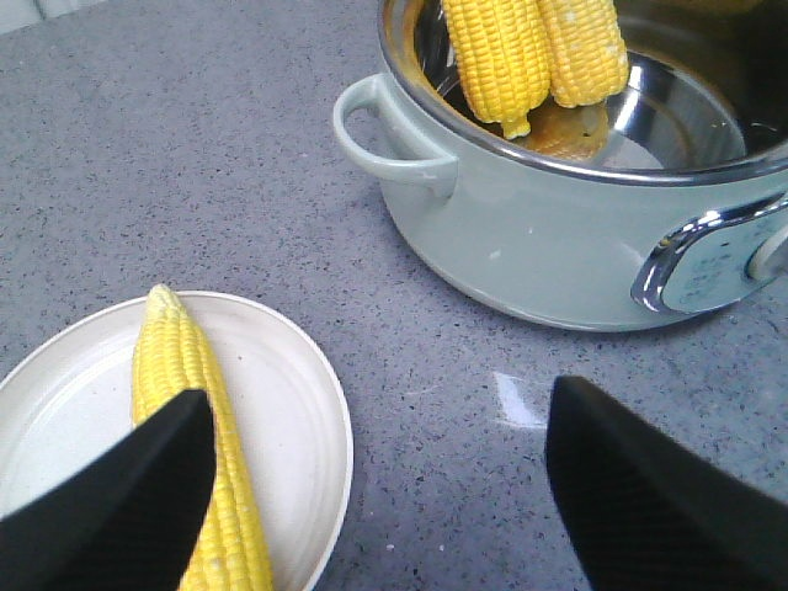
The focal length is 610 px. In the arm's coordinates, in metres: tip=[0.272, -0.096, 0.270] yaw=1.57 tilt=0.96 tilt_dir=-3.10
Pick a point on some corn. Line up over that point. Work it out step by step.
Corn: pixel (499, 37)
Spot straight below the gripper: (397, 572)
Gap right in the image ≈ 0.062 m
Gap up in the image ≈ 0.245 m
Image right, in the arm's axes = (cos(yaw), sin(yaw)) = (cos(1.57), sin(1.57)) = (0.001, 1.000)
Image up, in the arm's axes = (-sin(yaw), cos(yaw)) = (-1.000, 0.001)
Move = gap right × image right + gap up × image up = 0.062 × (0.001, 1.000) + 0.245 × (-1.000, 0.001) = (-0.245, 0.062) m
Goal = tip + move = (0.272, -0.096) + (-0.245, 0.062) = (0.027, -0.034) m
Length of the move = √((-0.245)² + 0.062²) = 0.253 m
Already lined up (within 0.02 m)? 0.253 ≥ 0.02, so no
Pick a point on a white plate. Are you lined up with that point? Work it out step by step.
White plate: pixel (67, 397)
Spot straight below the gripper: (397, 572)
Gap right in the image ≈ -0.178 m
Gap up in the image ≈ 0.088 m
Image right, in the arm's axes = (cos(yaw), sin(yaw)) = (cos(1.57), sin(1.57)) = (0.001, 1.000)
Image up, in the arm's axes = (-sin(yaw), cos(yaw)) = (-1.000, 0.001)
Move = gap right × image right + gap up × image up = -0.178 × (0.001, 1.000) + 0.088 × (-1.000, 0.001) = (-0.088, -0.178) m
Goal = tip + move = (0.272, -0.096) + (-0.088, -0.178) = (0.184, -0.274) m
Length of the move = √((-0.088)² + (-0.178)²) = 0.199 m
Lined up (within 0.02 m)? 0.199 ≥ 0.02, so no
